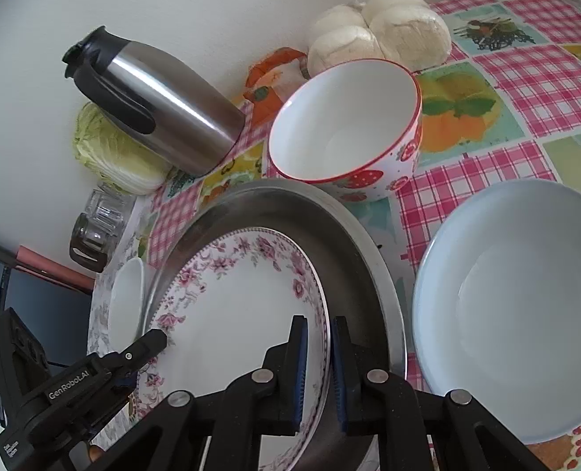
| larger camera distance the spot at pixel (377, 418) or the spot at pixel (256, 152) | The spot at pixel (256, 152). |
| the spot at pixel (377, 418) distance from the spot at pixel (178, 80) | 373 mm. |
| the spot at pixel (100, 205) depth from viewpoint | 455 mm. |
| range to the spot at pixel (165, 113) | 289 mm. |
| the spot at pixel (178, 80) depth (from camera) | 283 mm. |
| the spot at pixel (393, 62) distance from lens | 152 mm. |
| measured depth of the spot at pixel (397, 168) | 150 mm. |
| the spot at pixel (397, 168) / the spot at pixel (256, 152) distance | 200 mm. |
